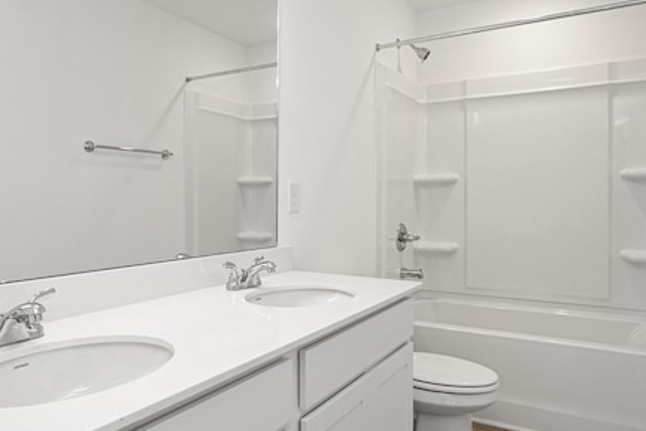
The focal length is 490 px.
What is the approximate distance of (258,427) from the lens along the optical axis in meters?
0.97

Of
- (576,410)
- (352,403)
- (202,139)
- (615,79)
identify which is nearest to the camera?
(352,403)

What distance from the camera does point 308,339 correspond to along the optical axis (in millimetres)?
1081

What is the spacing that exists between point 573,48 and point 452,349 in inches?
77.9

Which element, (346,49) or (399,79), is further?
(399,79)

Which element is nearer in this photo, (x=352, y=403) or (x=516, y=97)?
(x=352, y=403)

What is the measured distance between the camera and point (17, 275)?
1079 millimetres

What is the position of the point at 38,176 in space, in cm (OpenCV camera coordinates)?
(-68, -9, 113)

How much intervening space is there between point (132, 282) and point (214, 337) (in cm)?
44

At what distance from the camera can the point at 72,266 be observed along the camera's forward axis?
1.20 meters

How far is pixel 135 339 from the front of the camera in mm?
1019

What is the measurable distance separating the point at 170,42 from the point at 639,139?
8.79 ft

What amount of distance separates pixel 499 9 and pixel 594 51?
0.65m

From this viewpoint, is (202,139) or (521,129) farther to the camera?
(521,129)

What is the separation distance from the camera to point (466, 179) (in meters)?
3.34

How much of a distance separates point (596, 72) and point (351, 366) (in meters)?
2.56

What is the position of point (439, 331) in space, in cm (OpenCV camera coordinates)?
(62, 62, 266)

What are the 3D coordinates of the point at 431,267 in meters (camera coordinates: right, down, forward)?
(0.75, 0.36, 3.44)

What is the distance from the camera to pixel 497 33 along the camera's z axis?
321cm

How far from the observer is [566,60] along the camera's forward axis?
9.96 feet

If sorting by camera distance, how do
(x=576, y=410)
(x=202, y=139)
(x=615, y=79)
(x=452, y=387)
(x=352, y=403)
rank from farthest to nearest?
(x=615, y=79), (x=576, y=410), (x=452, y=387), (x=202, y=139), (x=352, y=403)

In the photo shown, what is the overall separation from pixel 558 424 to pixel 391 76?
202 cm

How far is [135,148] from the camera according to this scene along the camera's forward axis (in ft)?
4.52
